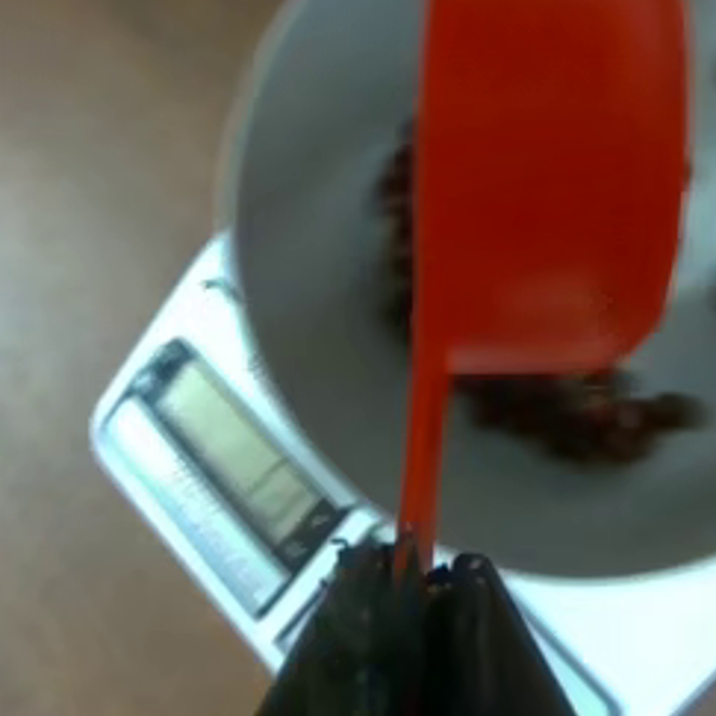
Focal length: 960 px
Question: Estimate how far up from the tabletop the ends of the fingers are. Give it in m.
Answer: 0.140 m.

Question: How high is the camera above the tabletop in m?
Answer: 0.233 m.

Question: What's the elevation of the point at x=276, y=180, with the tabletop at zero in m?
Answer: 0.078 m.

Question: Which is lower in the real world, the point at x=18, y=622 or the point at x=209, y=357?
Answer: The point at x=18, y=622.

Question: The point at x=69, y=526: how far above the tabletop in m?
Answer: 0.000 m.

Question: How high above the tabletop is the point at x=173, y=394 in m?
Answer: 0.018 m.

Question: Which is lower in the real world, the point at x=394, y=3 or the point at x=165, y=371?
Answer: The point at x=165, y=371.

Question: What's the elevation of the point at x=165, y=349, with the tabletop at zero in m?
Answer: 0.019 m.

